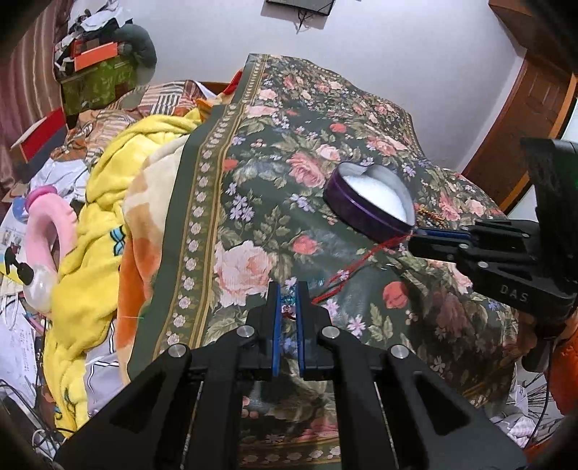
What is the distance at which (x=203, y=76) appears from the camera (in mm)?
1195

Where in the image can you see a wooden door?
(520, 119)

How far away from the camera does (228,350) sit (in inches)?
2.69

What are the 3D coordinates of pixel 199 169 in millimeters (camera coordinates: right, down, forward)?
(-103, -72, 231)

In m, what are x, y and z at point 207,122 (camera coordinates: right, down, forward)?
(-0.130, -0.174, 0.303)

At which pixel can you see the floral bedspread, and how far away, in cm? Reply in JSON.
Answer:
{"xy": [296, 152], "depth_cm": 26.5}

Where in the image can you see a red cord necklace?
[347, 271]

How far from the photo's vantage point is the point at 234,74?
122.2cm

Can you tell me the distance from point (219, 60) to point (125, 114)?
946mm

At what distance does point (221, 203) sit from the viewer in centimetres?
21.5

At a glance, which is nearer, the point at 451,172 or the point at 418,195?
the point at 418,195

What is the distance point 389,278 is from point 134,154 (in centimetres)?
37.5

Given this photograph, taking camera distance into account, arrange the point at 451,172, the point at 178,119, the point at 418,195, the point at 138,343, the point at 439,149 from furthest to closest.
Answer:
the point at 439,149, the point at 451,172, the point at 178,119, the point at 418,195, the point at 138,343

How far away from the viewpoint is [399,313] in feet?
0.52

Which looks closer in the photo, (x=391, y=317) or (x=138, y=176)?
(x=391, y=317)

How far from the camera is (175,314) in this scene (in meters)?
0.16

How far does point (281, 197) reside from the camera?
0.21 meters

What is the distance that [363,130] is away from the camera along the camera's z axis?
34.3 centimetres

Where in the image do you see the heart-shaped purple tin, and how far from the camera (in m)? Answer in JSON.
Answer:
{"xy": [361, 214], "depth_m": 0.202}

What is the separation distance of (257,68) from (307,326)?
2.406 feet

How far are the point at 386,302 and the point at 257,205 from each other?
14.2 centimetres

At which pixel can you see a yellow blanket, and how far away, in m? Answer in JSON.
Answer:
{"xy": [101, 203], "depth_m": 0.238}
